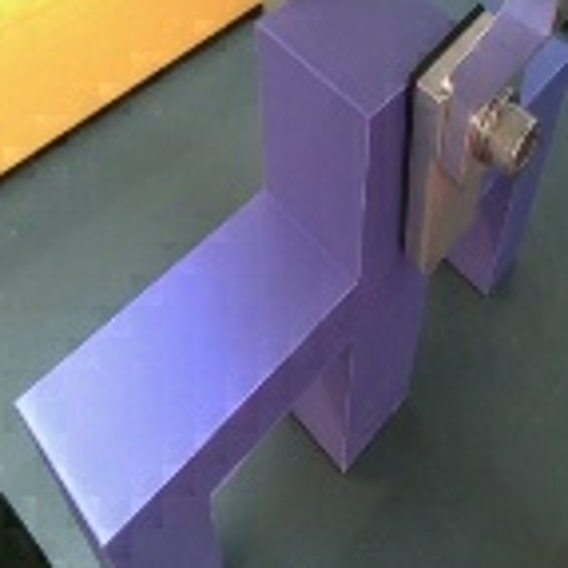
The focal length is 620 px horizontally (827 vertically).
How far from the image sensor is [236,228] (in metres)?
0.145

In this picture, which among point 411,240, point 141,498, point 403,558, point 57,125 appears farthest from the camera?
point 57,125

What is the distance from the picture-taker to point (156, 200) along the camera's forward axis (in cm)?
24.5

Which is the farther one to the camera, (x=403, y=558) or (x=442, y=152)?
(x=403, y=558)

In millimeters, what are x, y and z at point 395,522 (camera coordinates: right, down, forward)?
(32, 52, 176)

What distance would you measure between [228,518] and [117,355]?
67 mm

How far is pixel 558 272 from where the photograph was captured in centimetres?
21.7

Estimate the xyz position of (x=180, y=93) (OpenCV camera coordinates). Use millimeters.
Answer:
(-44, -62, 276)

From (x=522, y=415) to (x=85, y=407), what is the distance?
133 mm

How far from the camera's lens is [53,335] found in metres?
0.216

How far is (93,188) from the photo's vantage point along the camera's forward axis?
0.250 metres

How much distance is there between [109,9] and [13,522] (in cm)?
16.0

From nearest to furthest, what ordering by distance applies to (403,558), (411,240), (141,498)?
(141,498)
(411,240)
(403,558)

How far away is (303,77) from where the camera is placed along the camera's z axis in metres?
0.120

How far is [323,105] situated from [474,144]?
0.029 m

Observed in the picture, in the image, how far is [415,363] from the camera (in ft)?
0.662

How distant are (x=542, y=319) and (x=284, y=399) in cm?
11.7

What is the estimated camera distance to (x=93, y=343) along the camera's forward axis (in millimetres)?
130

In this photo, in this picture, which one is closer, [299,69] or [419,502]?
[299,69]

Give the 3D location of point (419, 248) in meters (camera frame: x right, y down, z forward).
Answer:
(0.030, -0.006, 0.133)

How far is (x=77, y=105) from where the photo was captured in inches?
10.24

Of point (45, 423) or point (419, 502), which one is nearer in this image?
point (45, 423)
